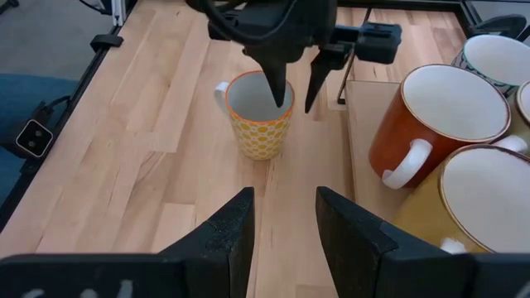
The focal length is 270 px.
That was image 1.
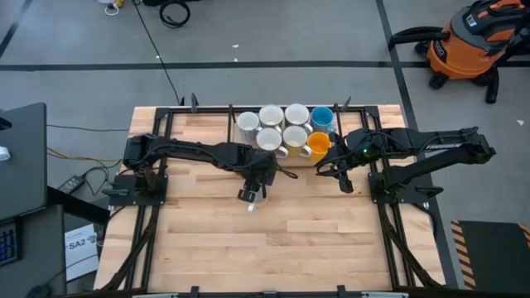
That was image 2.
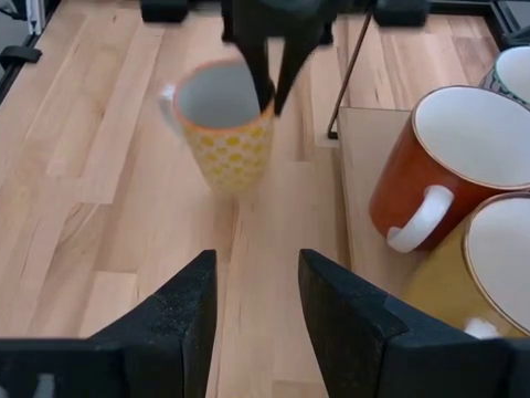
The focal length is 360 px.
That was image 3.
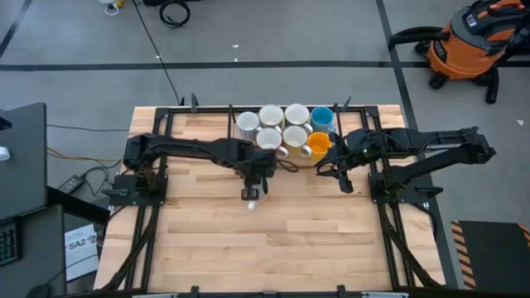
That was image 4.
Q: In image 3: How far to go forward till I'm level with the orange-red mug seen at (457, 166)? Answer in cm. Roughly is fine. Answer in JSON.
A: {"estimate_cm": 13}
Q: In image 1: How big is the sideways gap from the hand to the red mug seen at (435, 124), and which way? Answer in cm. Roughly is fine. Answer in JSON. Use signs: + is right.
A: {"right_cm": 14}
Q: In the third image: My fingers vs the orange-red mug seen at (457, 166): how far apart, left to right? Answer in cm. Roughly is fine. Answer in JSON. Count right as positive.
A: {"right_cm": 14}
